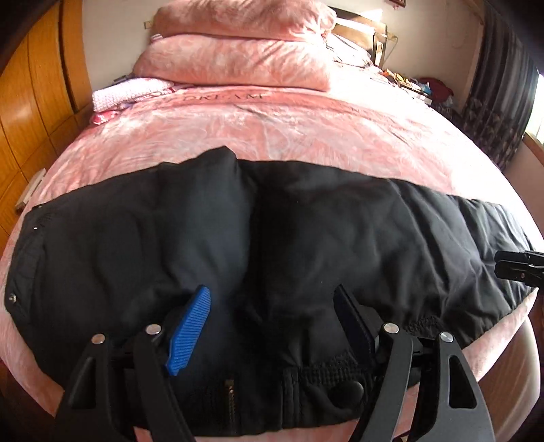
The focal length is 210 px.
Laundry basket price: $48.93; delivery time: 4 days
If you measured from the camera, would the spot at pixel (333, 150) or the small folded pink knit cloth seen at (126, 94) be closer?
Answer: the spot at pixel (333, 150)
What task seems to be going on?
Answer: A garment laid out on a bed is being handled, probably to fold it.
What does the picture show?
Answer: A black jacket is spread out on a bed with pink bedding, with gripper fingers visible at the bottom of the view.
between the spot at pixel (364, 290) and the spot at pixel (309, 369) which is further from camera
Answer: the spot at pixel (364, 290)
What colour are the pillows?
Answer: Pink
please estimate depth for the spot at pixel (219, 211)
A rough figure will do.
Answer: about 15 centimeters
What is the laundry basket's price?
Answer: $48.93
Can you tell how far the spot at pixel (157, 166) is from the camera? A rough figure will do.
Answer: about 17 centimeters
